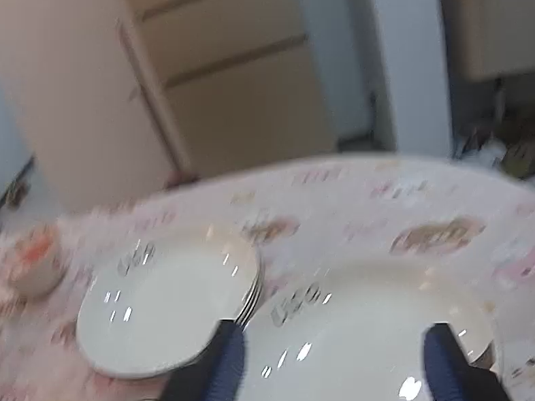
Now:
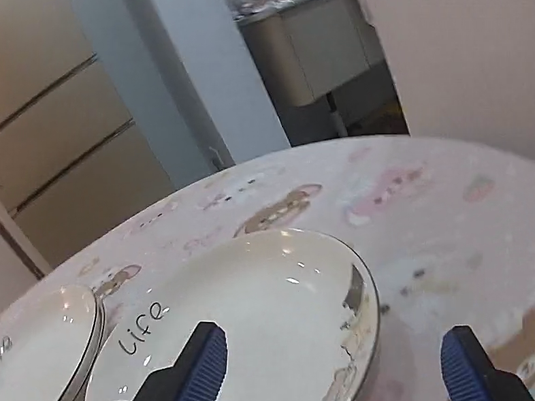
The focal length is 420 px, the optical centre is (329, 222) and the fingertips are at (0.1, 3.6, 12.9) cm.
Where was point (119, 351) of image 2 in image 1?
[269, 319]
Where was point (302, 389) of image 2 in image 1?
out of view
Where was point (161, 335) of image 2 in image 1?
[309, 316]
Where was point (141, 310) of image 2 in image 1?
[298, 284]
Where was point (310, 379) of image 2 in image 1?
out of view
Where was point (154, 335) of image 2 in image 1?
[301, 317]
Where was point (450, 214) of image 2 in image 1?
out of view
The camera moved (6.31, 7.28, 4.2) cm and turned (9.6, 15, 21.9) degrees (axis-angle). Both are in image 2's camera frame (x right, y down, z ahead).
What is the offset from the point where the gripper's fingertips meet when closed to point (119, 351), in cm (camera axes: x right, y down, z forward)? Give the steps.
Match in image 1: (269, 319)
Lens distortion: too large to triangulate
Depth by eye ≈ 26.6 cm
Right of the camera ≈ -15.2 cm
Down from the camera ≈ 9.4 cm
From the fingertips = (right, down, depth) - fingertips = (-15.2, 9.4, 26.6) - (0.1, 3.6, 12.9) = (-15.3, 5.8, 13.7) cm
If I closed now, would that point be between the fingertips? no
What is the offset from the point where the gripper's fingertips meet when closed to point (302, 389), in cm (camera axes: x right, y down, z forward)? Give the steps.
Match in image 1: out of view, so can't triangulate
Depth by eye ≈ 22.0 cm
Right of the camera ≈ -1.5 cm
Down from the camera ≈ 9.3 cm
From the fingertips = (right, down, depth) - fingertips = (-1.5, 9.3, 22.0) - (0.1, 3.6, 12.9) = (-1.6, 5.7, 9.1) cm
If I closed now, would that point be between the fingertips? no
